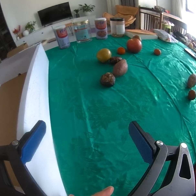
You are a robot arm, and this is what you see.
To grasp the dark round fruit located at (107, 79), the gripper must open about 0.039 metres.
Seen from the camera, the dark round fruit located at (107, 79) lies at a depth of 0.257 metres.
